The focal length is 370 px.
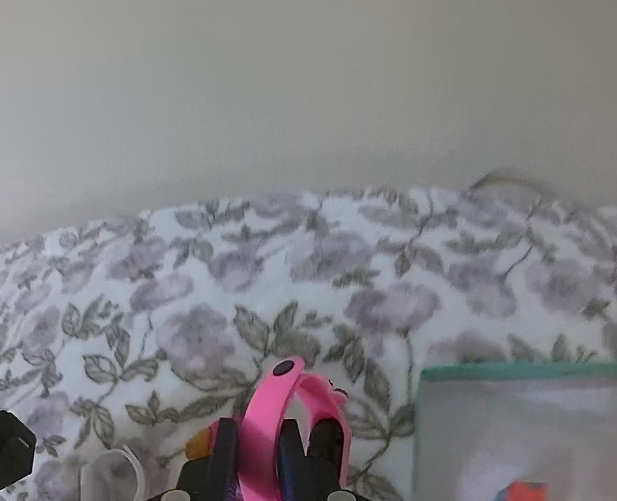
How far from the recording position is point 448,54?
1.025 ft

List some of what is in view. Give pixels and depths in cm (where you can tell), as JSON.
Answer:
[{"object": "white ring", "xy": [112, 485]}, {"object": "teal-rimmed box", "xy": [552, 370], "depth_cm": 18.7}, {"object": "toy dog", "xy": [199, 440], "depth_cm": 17.6}, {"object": "pink wristband", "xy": [265, 419], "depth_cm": 10.4}]

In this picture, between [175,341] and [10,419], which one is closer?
[10,419]

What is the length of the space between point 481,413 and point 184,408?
0.203m

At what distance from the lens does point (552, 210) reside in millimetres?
332

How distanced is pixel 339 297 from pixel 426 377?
10.3cm

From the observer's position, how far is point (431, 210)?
1.141ft

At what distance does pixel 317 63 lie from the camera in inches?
13.43

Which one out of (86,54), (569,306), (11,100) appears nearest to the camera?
(569,306)

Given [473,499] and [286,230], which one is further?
[286,230]

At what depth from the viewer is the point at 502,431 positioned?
0.185 m

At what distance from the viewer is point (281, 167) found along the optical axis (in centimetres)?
41.8

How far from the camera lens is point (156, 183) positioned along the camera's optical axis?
44.9 centimetres

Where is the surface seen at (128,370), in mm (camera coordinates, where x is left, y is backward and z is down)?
(146, -263, 94)

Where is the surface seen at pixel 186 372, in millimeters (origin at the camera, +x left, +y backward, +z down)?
(91, -255, 90)

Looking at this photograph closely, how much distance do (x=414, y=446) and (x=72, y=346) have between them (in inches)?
12.31

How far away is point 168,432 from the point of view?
0.717 ft

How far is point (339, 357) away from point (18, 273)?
1.586 ft
